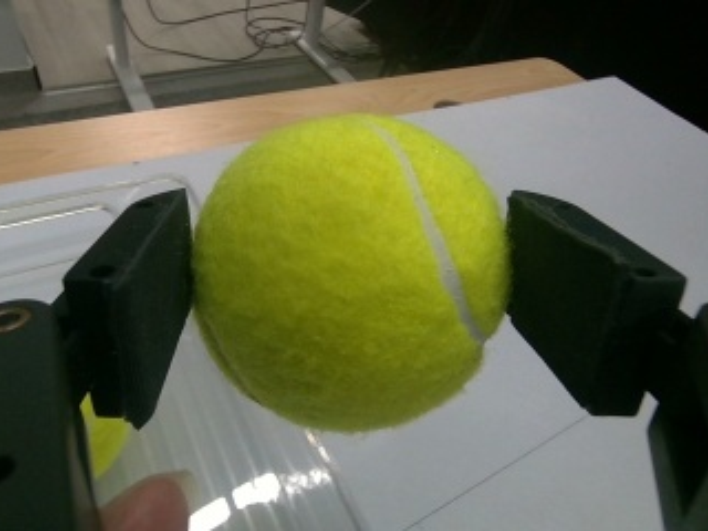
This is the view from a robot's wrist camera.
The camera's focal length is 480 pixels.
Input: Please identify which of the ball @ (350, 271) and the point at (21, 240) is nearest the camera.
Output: ball @ (350, 271)
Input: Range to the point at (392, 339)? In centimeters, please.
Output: 7.5
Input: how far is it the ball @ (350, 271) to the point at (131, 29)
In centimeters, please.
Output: 226.0
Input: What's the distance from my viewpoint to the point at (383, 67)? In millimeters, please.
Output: 2079
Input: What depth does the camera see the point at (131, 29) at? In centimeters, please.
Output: 189.7
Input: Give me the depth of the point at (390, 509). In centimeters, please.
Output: 22.2
